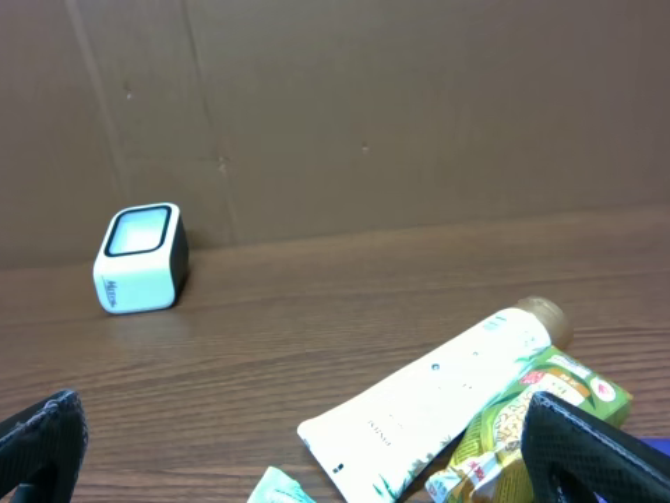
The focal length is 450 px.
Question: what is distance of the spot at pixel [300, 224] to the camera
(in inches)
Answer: 25.1 in

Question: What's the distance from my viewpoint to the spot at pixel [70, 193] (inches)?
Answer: 24.7 in

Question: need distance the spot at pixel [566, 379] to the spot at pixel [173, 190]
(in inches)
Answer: 20.6 in

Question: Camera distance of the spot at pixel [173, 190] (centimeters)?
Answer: 62.0 cm

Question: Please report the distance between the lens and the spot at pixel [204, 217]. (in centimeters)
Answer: 63.7 cm

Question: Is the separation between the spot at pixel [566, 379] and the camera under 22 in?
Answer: Yes

